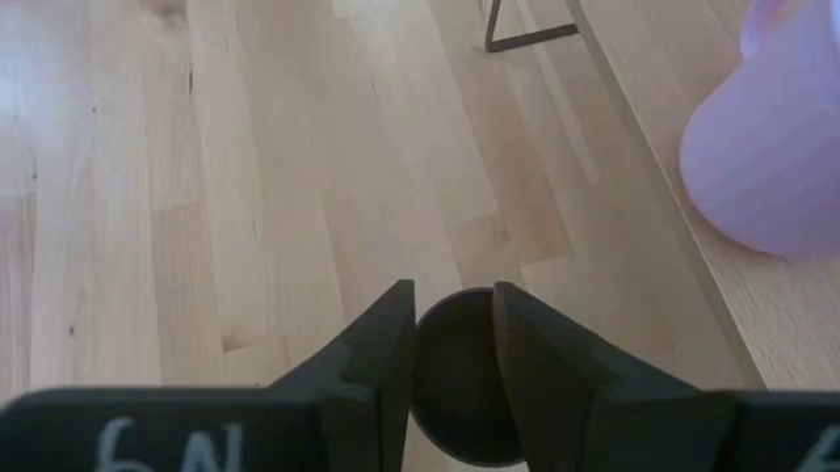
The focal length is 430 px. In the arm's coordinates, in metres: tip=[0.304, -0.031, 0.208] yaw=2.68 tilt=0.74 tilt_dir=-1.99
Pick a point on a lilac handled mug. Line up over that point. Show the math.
Lilac handled mug: pixel (759, 152)
Going straight down, the gripper lands at: (451, 349)
Error right in the image ~ 0.111 m
Error up in the image ~ 0.063 m
Image right, in the arm's axes = (cos(yaw), sin(yaw)) = (cos(2.68), sin(2.68)) = (-0.895, 0.445)
Image up, in the arm's axes = (-sin(yaw), cos(yaw)) = (-0.445, -0.895)
Move = error right * image right + error up * image up = 0.111 * (-0.895, 0.445) + 0.063 * (-0.445, -0.895) = (-0.127, -0.007) m
Target = tip + move = (0.304, -0.031) + (-0.127, -0.007) = (0.177, -0.038) m
Length of the move = sqrt((-0.127)**2 + (-0.007)**2) = 0.127 m
Lined up before the move (within 0.02 m)? 0.127 >= 0.02, so no
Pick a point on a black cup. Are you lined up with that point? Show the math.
Black cup: pixel (460, 399)
Going straight down, the gripper lands at: (451, 349)
Error right in the image ~ 0.004 m
Error up in the image ~ -0.021 m
Image right, in the arm's axes = (cos(yaw), sin(yaw)) = (cos(2.68), sin(2.68)) = (-0.895, 0.445)
Image up, in the arm's axes = (-sin(yaw), cos(yaw)) = (-0.445, -0.895)
Move = error right * image right + error up * image up = 0.004 * (-0.895, 0.445) + (-0.021) * (-0.445, -0.895) = (0.006, 0.021) m
Target = tip + move = (0.304, -0.031) + (0.006, 0.021) = (0.310, -0.010) m
Length of the move = sqrt(0.006**2 + 0.021**2) = 0.022 m
Lined up (within 0.02 m)? 0.022 >= 0.02, so no
